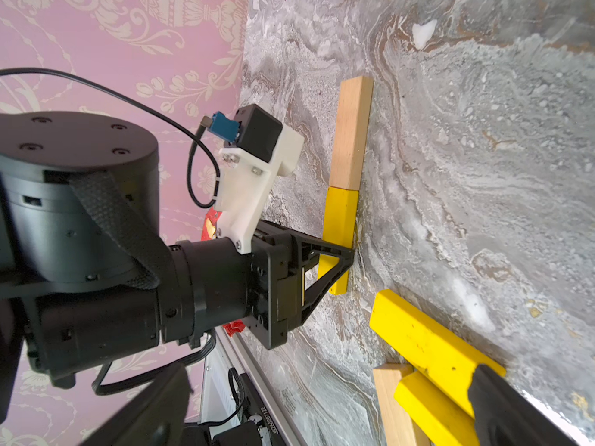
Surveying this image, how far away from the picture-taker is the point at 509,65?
0.500ft

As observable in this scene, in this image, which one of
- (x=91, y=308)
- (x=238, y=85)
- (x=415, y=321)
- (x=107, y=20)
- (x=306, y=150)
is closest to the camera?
(x=91, y=308)

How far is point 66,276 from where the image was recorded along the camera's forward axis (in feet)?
0.441

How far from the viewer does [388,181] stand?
22.8cm

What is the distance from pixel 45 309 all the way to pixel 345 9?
0.310m

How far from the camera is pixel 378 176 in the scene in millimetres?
238

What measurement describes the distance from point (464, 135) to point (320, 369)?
0.822 ft

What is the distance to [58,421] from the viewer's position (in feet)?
1.909

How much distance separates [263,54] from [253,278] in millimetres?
353

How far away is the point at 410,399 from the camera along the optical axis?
17.7 cm

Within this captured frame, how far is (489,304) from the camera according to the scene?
0.163 m

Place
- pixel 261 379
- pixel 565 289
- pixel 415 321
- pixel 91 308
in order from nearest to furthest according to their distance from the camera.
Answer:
pixel 565 289
pixel 91 308
pixel 415 321
pixel 261 379

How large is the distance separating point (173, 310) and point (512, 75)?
231mm

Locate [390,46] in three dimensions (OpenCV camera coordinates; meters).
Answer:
(0.076, -0.133, 0.226)

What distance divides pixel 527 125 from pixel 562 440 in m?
0.144

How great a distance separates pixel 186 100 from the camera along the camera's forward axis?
0.543 metres

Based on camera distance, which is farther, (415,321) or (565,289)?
(415,321)

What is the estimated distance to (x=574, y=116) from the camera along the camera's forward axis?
0.420 ft

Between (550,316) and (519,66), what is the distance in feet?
0.415

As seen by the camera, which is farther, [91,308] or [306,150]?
[306,150]

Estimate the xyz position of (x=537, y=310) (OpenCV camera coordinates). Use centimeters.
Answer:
(12.7, 4.3, 14.2)

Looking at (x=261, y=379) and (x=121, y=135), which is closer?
(x=121, y=135)

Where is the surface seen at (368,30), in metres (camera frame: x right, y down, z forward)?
(0.063, -0.159, 0.249)
